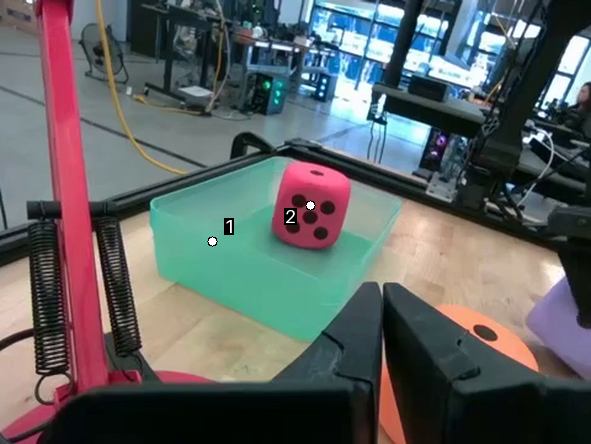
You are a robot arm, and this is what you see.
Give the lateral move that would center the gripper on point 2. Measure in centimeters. 4.9 left
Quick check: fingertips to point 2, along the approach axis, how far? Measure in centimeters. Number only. 33.1
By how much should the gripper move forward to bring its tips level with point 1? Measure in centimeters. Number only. 20.0
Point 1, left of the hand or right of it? left
